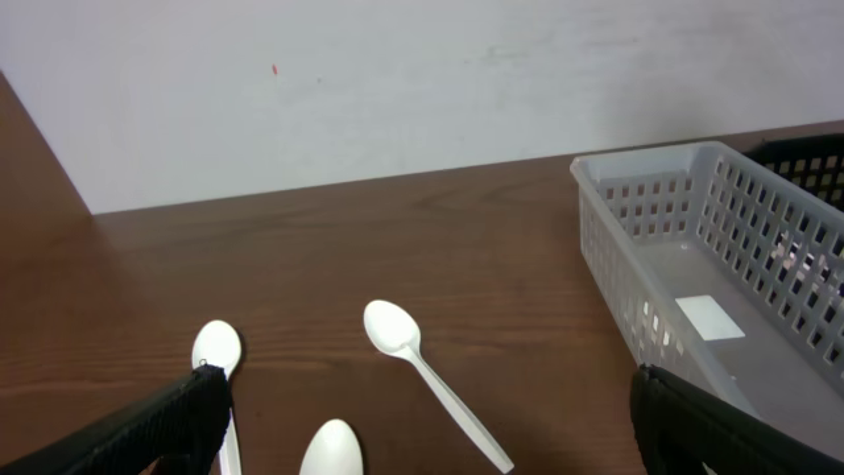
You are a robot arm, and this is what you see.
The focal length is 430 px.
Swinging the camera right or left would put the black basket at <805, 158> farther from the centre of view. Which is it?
Left.
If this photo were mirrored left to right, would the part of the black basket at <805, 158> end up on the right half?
No.
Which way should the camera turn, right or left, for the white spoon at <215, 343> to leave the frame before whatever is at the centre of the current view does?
Right.
